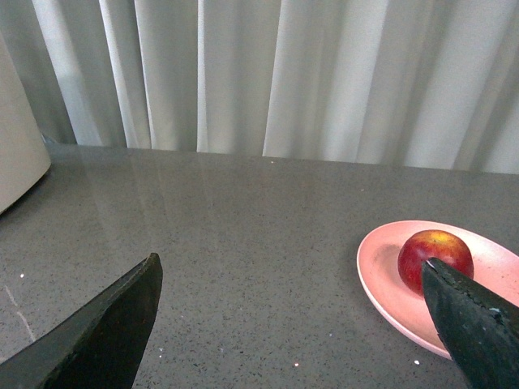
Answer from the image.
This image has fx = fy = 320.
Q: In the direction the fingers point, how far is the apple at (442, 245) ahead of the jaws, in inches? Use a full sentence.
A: Depth-wise, along the approach, the apple at (442, 245) lies in front of the fingers by 8.4 inches.
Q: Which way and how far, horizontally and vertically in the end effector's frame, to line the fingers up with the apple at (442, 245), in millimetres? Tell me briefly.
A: Shift 200 millimetres to the right and 159 millimetres down.
